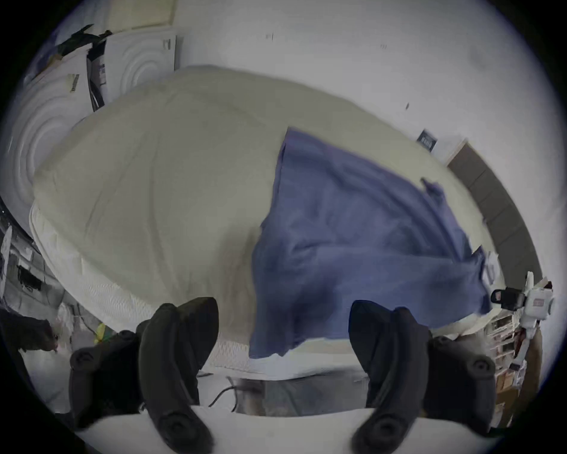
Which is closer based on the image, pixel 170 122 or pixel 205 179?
pixel 205 179

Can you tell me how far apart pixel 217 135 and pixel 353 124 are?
0.46 meters

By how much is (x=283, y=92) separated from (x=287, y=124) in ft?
1.09

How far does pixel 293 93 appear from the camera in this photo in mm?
520

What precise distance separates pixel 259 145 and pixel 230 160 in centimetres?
6.5

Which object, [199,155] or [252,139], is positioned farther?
[252,139]

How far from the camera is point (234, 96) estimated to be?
0.37 m

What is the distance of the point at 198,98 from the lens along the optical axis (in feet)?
1.07

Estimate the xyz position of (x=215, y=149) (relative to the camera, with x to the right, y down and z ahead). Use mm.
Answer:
(-105, -120, 232)

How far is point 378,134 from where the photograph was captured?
1.718ft

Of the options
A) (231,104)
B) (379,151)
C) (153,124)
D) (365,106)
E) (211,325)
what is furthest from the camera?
(365,106)

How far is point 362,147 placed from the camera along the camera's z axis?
38.3cm

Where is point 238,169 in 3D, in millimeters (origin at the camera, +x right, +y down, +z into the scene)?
(-62, -78, 219)

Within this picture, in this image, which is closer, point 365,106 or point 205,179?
point 205,179

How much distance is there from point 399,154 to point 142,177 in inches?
27.99

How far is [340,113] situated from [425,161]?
50.9 centimetres

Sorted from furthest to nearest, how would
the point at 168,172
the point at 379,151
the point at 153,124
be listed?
the point at 379,151 > the point at 153,124 > the point at 168,172

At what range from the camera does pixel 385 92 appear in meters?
0.73

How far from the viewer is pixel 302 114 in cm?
38.9

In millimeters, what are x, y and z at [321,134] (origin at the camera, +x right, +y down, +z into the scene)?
(86, -213, 347)

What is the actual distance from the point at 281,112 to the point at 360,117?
1.519 ft

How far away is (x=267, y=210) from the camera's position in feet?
0.65

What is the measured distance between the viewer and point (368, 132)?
1.620ft
